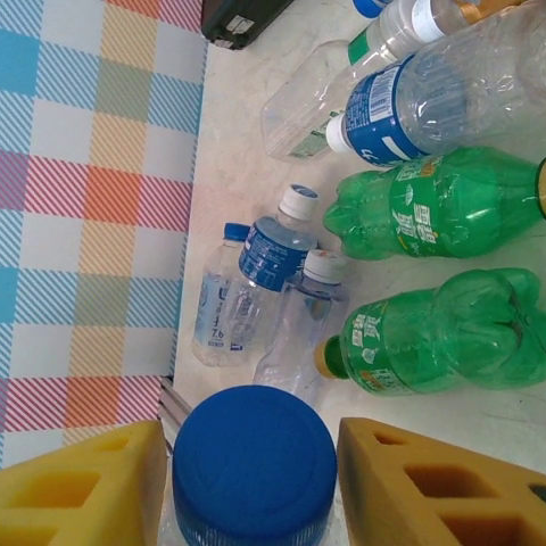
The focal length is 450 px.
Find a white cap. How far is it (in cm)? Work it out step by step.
Position in the image: (299, 201)
Edge pixels: (283, 195), (315, 208)
Size in pixels = √((315 - 283)² + (208 - 195)²) = 35 px
Actual size ≈ 2.9 cm
Depth = focal length × actual size / size in pixels = 450 × 2.9 / 35 = 37.3 cm
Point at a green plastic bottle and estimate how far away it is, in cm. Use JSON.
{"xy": [477, 329], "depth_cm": 21.2}
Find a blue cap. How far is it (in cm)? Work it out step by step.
Position in the image: (254, 461)
Edge pixels: (173, 465), (336, 465)
Size in pixels = 336 - 173 = 163 px
Actual size ≈ 3.0 cm
Depth = focal length × actual size / size in pixels = 450 × 3.0 / 163 = 8.3 cm
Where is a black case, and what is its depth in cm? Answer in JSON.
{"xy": [233, 23], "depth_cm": 52.5}
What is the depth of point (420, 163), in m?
0.249
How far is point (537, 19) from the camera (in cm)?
20.1
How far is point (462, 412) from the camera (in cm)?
27.2
